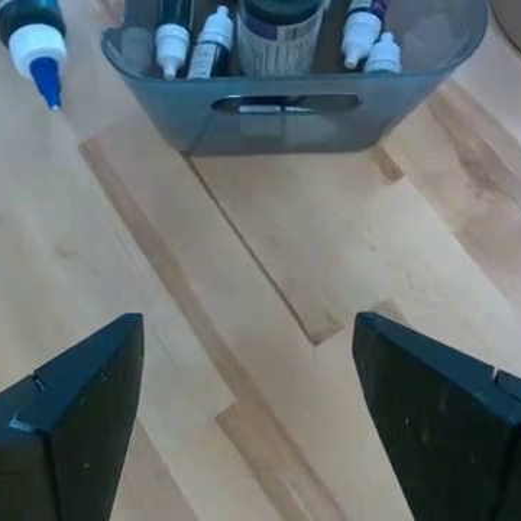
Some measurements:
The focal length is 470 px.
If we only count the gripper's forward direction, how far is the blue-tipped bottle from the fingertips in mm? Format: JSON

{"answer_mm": 161}

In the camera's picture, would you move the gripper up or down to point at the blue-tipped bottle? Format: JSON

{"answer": "up"}

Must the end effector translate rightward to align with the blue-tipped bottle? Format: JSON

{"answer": false}

